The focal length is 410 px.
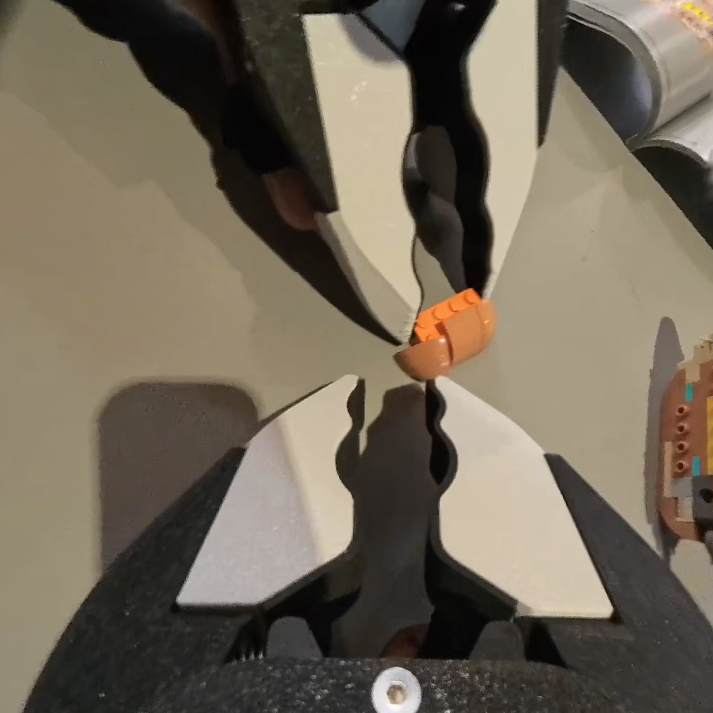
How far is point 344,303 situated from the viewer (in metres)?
0.165

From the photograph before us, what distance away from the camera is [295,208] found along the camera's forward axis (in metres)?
0.139

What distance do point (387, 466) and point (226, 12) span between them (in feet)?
0.424

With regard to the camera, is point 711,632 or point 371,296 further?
point 371,296

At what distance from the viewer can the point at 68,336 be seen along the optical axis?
0.475ft

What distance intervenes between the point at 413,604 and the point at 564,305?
0.142 m

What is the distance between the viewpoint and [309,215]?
138mm

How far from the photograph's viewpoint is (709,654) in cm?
4.9

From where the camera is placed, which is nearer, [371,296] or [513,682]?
[513,682]

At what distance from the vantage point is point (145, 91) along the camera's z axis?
0.599 feet

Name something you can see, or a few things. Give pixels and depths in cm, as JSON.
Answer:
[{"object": "open instruction booklet", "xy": [692, 23], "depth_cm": 21.0}, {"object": "sub-build", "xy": [448, 336], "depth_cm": 15.2}]

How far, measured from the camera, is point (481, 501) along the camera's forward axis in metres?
0.077

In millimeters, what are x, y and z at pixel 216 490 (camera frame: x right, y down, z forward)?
(-28, 28, 83)

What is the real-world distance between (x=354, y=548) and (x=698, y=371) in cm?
17.2

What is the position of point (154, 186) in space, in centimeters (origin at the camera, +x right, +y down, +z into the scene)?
(-7.2, -6.0, 16.9)

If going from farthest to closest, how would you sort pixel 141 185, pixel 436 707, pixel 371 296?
pixel 141 185 → pixel 371 296 → pixel 436 707

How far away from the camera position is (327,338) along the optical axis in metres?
0.159

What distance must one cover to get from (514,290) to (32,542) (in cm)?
19.2
